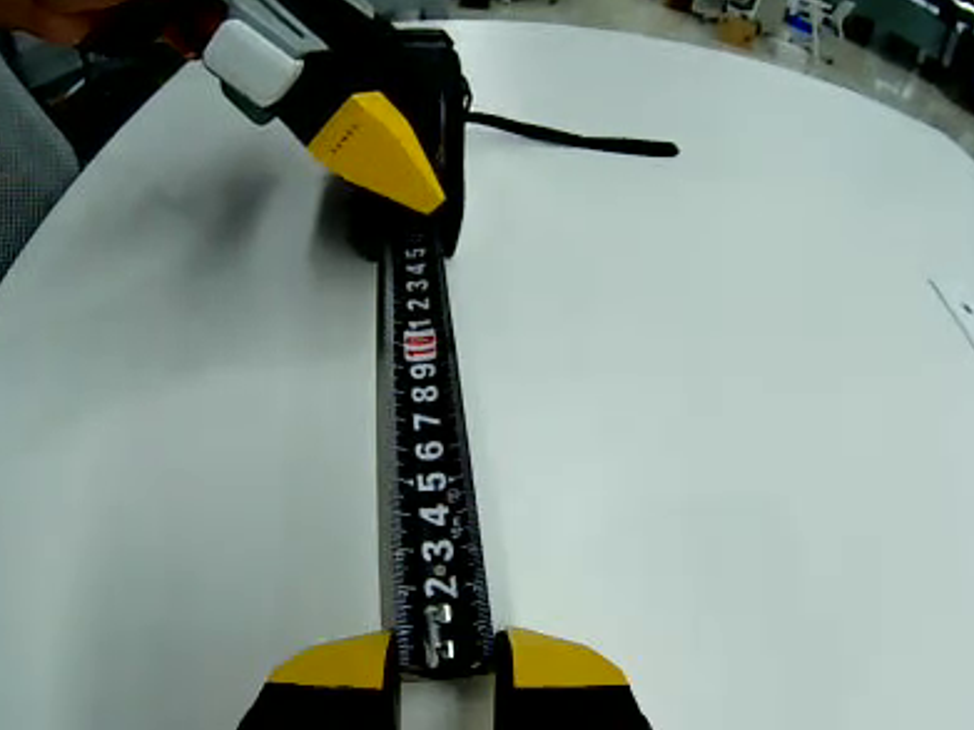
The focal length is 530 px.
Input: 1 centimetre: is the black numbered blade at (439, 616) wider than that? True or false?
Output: True
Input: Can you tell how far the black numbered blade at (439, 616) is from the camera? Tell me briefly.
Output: In this image, the depth of the black numbered blade at (439, 616) is roughly 111 millimetres.
